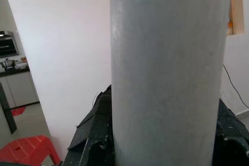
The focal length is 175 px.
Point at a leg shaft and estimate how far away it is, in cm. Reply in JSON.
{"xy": [167, 66], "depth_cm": 5.2}
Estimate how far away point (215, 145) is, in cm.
6.2
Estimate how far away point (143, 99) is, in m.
0.05
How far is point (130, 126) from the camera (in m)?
0.06
